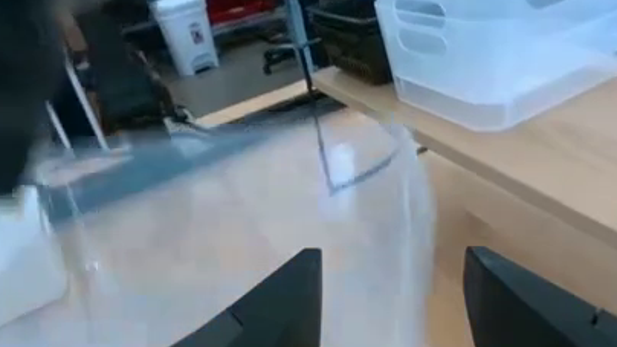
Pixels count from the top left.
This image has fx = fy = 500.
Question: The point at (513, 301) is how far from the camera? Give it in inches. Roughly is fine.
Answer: about 3 inches

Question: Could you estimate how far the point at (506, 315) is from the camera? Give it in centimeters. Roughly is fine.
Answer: about 8 centimeters

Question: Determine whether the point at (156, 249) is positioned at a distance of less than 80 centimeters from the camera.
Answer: yes

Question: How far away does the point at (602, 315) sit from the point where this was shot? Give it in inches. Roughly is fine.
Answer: about 3 inches

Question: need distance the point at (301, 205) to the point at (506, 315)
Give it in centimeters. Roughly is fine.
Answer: about 51 centimeters

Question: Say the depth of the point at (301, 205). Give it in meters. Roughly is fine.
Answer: about 0.58 meters

